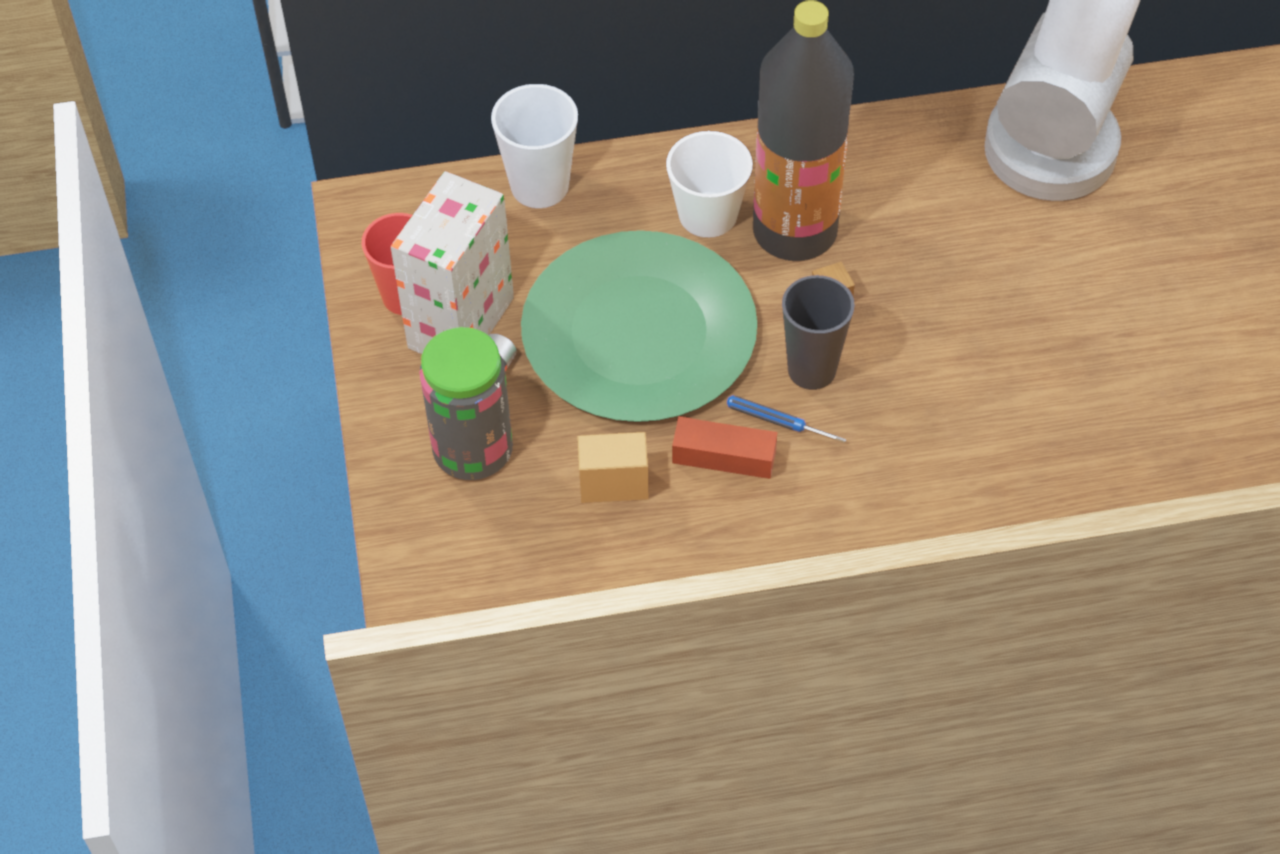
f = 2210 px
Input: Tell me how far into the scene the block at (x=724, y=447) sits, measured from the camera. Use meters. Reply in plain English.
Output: The block at (x=724, y=447) sits about 2.09 m away.
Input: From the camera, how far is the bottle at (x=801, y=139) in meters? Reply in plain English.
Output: The depth is 2.10 m.
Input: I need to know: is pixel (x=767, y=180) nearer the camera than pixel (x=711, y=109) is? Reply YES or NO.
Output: YES
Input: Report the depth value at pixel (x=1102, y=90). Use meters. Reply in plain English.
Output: Close to 2.19 m.
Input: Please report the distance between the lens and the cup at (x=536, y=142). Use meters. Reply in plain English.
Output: It's 2.30 m away.
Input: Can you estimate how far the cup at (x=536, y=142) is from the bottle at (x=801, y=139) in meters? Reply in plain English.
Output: Roughly 0.33 m in a straight line.
